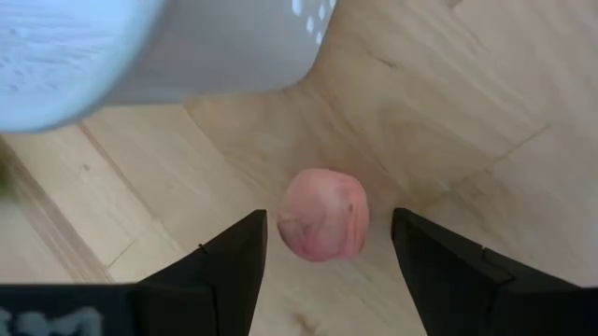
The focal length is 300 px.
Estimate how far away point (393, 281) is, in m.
0.11
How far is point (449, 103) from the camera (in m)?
0.10
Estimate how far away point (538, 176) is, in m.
0.09
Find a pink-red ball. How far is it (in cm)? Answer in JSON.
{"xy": [322, 222], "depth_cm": 9.9}
